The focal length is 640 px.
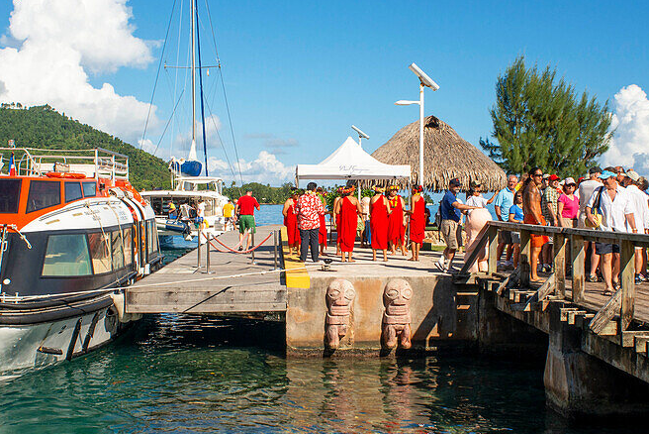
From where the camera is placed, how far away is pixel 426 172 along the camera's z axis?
2625cm

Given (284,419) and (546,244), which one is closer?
(284,419)

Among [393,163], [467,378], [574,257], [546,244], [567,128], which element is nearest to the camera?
[574,257]

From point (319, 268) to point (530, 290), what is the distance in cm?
509

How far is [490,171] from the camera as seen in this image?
26.7 meters

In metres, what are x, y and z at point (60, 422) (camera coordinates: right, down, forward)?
(-3.85, 3.00, 9.28)

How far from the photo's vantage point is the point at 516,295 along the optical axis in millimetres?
10349

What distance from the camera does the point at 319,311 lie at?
12593 millimetres

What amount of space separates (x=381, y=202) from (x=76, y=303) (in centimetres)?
792

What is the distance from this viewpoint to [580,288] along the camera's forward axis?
909 centimetres

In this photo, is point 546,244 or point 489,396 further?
point 546,244

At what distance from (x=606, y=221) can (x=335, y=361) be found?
5491 millimetres

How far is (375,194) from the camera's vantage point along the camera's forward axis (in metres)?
17.6

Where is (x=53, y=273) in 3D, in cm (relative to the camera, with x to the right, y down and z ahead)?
(-484, 102, 1136)

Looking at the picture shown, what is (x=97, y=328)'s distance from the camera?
12511mm

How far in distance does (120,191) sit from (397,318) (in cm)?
859

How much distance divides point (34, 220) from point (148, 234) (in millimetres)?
7137

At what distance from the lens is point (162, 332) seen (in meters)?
15.7

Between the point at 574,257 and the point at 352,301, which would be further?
the point at 352,301

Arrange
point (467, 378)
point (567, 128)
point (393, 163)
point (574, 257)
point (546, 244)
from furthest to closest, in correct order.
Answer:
point (567, 128) → point (393, 163) → point (546, 244) → point (467, 378) → point (574, 257)

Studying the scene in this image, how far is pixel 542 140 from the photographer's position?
3764 cm

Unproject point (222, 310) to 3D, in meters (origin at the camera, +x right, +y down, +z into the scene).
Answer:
(-1.95, 1.77, 12.15)

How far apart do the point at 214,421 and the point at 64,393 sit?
2.93 meters
